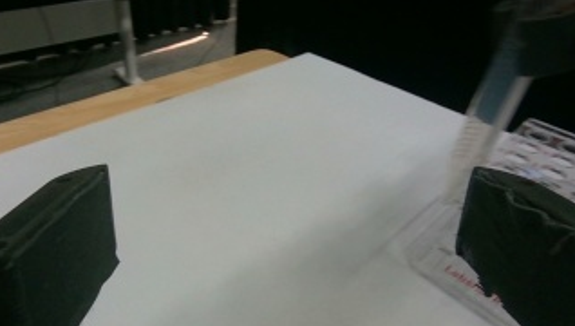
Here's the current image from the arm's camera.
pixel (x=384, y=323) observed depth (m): 0.258
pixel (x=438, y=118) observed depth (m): 0.501
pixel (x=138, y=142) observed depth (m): 0.388
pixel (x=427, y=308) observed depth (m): 0.271
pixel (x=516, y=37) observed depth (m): 0.161
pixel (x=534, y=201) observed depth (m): 0.078
